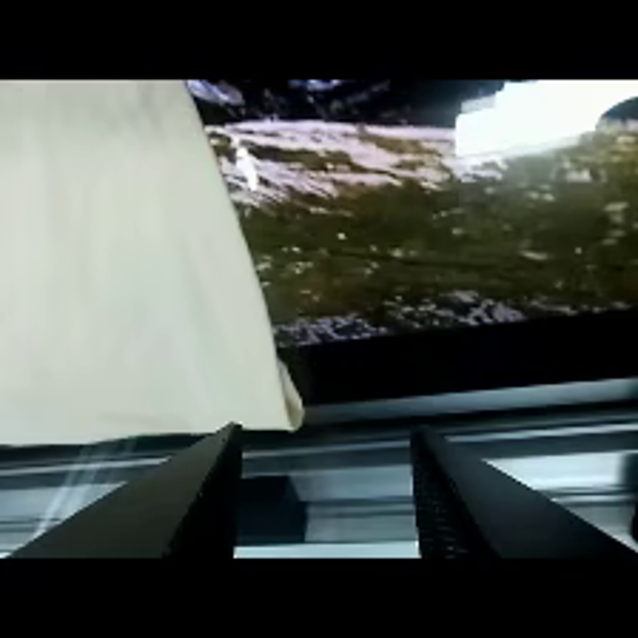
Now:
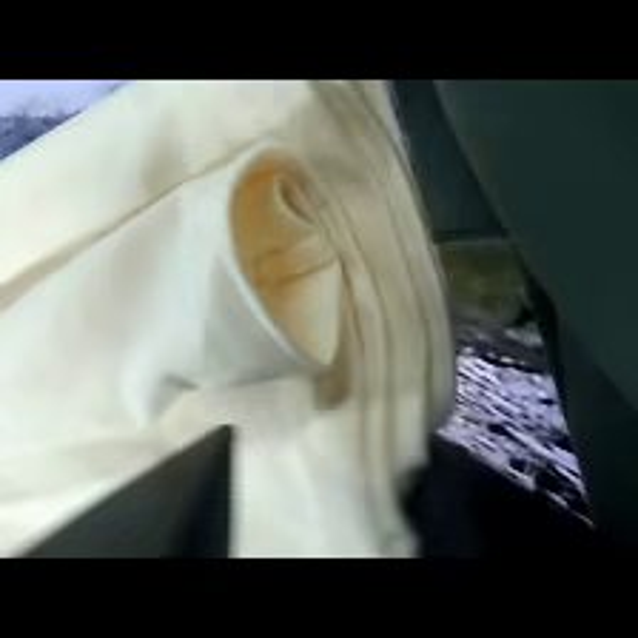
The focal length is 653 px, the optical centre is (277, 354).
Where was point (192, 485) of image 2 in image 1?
on the gripper
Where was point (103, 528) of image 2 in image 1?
on the gripper
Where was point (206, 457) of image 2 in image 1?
on the gripper
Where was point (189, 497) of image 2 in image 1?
on the gripper
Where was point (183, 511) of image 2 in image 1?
on the gripper
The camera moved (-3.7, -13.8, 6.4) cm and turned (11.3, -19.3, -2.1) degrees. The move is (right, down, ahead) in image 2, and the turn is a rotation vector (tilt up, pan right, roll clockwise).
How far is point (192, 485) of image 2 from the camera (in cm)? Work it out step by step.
Match in image 1: it moves with the camera, so can't triangulate
Depth by eye ~ 13.3 cm
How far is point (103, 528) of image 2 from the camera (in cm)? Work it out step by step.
Match in image 1: it moves with the camera, so can't triangulate
Depth by eye ~ 11.1 cm
